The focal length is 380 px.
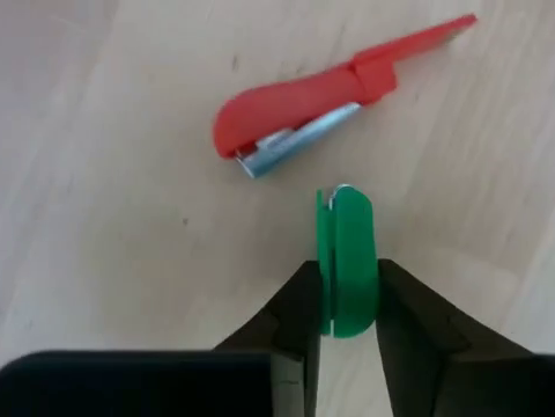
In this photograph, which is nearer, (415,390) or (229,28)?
(415,390)

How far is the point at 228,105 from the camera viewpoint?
0.098 metres

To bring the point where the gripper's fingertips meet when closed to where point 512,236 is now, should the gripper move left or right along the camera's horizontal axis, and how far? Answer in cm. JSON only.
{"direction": "right", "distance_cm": 5.3}

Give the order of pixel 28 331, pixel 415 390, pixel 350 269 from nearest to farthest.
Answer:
pixel 415 390
pixel 350 269
pixel 28 331

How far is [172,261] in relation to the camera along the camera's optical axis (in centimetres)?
10.9

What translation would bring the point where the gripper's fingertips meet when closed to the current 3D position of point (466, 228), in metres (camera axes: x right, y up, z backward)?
(0.038, 0.014, -0.001)

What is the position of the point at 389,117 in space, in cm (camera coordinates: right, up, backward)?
(3.2, 2.6, -10.6)

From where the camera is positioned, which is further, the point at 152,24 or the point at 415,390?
the point at 152,24

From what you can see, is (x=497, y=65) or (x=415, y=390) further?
(x=497, y=65)

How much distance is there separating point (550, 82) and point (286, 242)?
0.093 meters

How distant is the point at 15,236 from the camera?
10.7 centimetres

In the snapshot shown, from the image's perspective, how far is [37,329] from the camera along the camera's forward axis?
0.110m

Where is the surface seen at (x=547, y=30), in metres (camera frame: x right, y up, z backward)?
(0.080, 0.053, -0.103)

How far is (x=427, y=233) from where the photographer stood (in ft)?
0.358

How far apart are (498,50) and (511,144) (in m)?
0.028

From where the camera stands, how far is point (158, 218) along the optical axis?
0.107 m

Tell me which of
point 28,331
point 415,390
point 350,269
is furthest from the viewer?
point 28,331

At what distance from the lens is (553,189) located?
4.27 inches

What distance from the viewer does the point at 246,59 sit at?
10.3 cm

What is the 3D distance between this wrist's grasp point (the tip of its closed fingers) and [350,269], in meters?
0.019

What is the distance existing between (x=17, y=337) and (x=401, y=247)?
112 millimetres

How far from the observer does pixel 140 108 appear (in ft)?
0.342

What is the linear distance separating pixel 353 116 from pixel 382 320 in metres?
0.056

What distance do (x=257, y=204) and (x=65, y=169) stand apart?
0.052 metres

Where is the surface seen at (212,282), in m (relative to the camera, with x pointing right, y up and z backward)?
(-0.019, -0.021, -0.110)

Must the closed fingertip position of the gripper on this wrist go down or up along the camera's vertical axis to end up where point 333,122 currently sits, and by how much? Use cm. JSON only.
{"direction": "up", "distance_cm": 4.3}

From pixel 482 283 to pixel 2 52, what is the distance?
0.488 ft
